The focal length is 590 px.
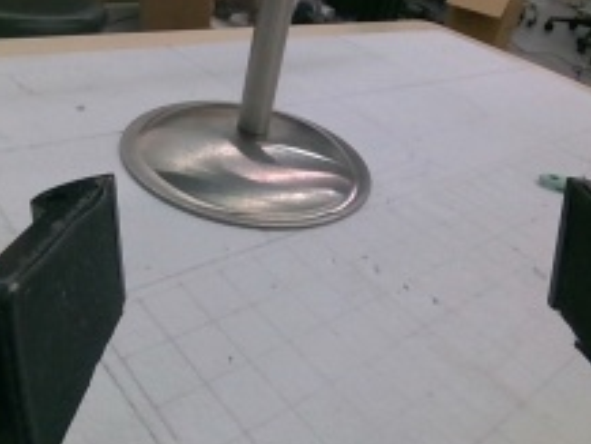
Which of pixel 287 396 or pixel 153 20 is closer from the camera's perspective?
pixel 287 396

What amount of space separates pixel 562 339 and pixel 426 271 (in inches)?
2.60

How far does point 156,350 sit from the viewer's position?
8.48 inches

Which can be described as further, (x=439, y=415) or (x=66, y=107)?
(x=66, y=107)

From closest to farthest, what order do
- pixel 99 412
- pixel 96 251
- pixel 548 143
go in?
pixel 96 251 < pixel 99 412 < pixel 548 143

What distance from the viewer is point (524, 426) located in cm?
22.2

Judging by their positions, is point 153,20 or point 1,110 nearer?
point 1,110

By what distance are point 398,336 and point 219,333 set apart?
0.244ft

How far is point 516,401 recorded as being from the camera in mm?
232

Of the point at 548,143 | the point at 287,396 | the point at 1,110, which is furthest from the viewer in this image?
the point at 548,143

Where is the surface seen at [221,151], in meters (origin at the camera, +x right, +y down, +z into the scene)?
(-0.042, -0.040, 0.331)

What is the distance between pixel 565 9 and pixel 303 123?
394.4 cm

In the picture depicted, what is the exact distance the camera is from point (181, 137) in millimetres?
338

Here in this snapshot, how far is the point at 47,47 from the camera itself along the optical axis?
0.43m

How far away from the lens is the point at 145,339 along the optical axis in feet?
0.72

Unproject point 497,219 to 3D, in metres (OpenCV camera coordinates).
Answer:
(0.119, -0.002, 0.352)

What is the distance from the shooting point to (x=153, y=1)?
6.772 ft

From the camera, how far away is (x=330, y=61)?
53.9 centimetres

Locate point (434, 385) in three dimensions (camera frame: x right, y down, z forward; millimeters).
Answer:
(52, 61, 229)

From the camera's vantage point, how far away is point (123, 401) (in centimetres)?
19.5

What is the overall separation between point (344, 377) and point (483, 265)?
0.388 ft

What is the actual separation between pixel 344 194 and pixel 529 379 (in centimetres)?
13.4

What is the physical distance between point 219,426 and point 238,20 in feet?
8.17
